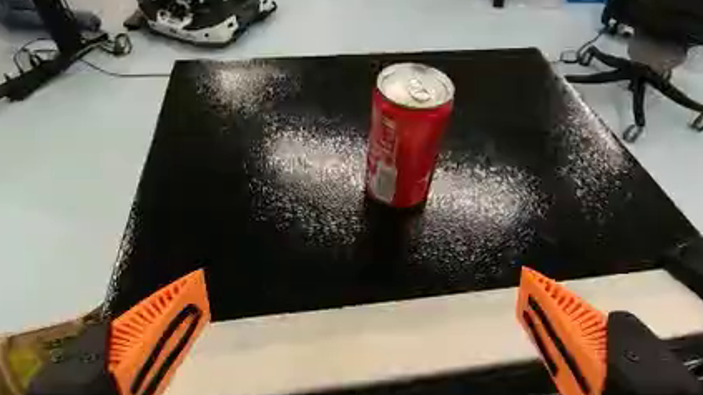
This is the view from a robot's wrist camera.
the red can width (real) (inches) = 2.1
d(the red can, the black fridge) (inches) = 5.9
the red can long side (inches) = 4.5
